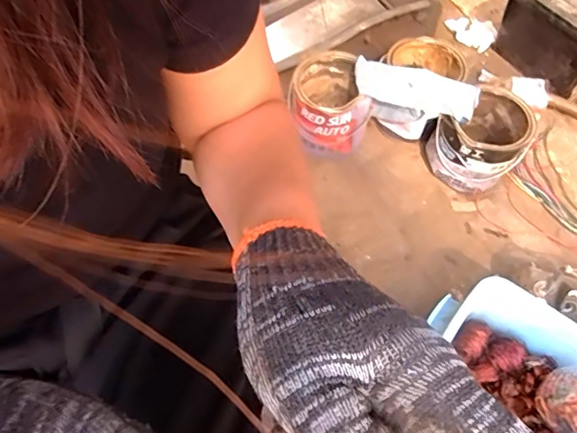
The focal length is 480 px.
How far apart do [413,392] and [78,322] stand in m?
0.315

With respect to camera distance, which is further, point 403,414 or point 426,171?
point 426,171

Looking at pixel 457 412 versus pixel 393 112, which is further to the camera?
pixel 393 112

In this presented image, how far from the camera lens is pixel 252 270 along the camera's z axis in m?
0.197

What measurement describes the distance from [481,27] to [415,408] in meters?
1.306

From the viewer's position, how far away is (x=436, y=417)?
0.148 metres

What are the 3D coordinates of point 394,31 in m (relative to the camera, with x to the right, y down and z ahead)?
(0.231, -0.404, 1.049)

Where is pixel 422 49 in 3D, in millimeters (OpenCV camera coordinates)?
(281, -349, 1005)

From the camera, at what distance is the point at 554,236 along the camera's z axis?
3.009 ft

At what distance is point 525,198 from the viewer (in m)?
0.969

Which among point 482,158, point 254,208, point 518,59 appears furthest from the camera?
point 518,59

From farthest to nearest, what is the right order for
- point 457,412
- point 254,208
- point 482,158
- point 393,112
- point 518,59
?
point 518,59 → point 393,112 → point 482,158 → point 254,208 → point 457,412

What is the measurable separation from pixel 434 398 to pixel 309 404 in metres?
0.039

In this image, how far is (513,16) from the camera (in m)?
1.089

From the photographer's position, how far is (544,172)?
1005 mm

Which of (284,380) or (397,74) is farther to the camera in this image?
(397,74)

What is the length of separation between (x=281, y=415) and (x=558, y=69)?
1.129m

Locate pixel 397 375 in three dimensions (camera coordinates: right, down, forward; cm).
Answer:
(3.5, 5.1, 15.4)

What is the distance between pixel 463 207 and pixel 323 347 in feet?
2.895

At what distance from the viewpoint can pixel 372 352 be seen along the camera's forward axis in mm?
157

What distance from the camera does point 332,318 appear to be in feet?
0.546

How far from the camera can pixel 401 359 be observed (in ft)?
0.509

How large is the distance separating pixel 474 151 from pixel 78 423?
823mm
